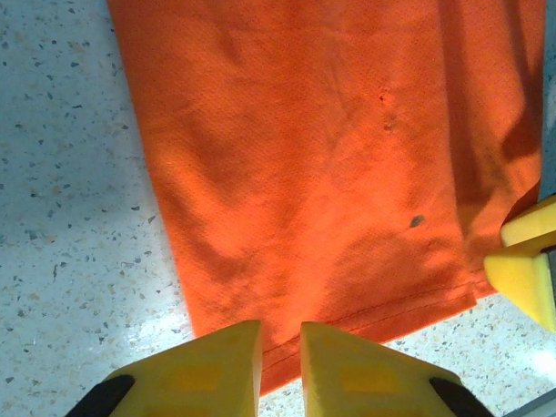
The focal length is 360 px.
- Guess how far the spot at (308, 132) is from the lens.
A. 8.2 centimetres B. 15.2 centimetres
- B. 15.2 centimetres
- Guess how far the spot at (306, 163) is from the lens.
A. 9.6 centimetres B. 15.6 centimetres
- B. 15.6 centimetres
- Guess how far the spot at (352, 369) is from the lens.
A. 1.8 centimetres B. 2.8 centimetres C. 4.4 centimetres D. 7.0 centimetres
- D. 7.0 centimetres
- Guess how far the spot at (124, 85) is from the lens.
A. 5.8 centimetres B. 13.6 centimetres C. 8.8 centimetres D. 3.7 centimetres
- B. 13.6 centimetres
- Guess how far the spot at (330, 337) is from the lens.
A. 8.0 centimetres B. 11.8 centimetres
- A. 8.0 centimetres
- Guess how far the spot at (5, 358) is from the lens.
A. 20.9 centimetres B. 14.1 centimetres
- B. 14.1 centimetres
